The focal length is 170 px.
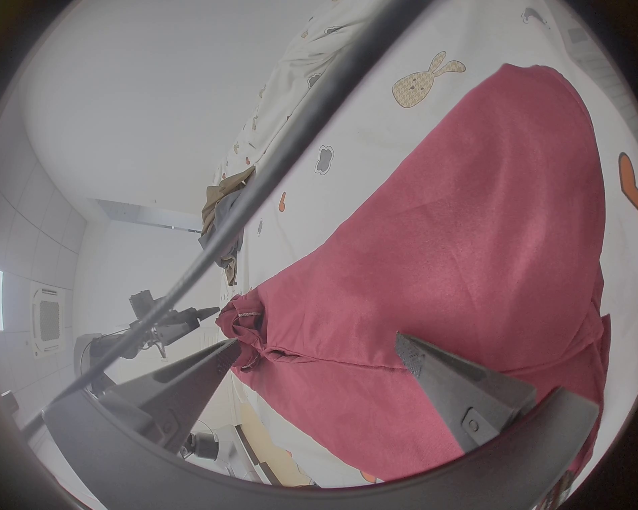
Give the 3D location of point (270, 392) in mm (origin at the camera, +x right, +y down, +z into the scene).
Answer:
(-85, 242, 251)

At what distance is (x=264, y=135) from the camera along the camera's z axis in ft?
1.78

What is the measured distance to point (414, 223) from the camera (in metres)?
0.07

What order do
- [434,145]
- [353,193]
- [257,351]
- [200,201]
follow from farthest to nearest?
[200,201], [257,351], [353,193], [434,145]

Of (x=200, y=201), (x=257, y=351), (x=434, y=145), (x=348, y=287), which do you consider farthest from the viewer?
(x=200, y=201)

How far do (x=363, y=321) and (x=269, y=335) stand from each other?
205mm

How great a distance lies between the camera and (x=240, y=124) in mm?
909

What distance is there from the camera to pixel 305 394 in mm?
169

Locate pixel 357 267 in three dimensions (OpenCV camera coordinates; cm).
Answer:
(2.4, 0.8, 10.9)

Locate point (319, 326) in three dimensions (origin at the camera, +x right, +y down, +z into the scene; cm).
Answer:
(0.1, 5.9, 13.7)

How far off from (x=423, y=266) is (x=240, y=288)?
0.59 metres

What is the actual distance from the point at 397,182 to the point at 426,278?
0.05 m

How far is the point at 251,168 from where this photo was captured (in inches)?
25.72

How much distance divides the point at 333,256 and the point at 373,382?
9.2 cm

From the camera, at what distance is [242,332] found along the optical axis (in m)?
0.30

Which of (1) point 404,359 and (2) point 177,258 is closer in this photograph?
(1) point 404,359

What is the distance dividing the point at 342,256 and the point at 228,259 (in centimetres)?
66.4

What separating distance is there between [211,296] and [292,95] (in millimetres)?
3268

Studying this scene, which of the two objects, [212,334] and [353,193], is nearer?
[353,193]

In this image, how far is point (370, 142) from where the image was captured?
0.17 metres

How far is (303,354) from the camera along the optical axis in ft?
0.51

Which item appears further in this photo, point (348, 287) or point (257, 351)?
point (257, 351)

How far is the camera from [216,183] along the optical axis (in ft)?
3.88
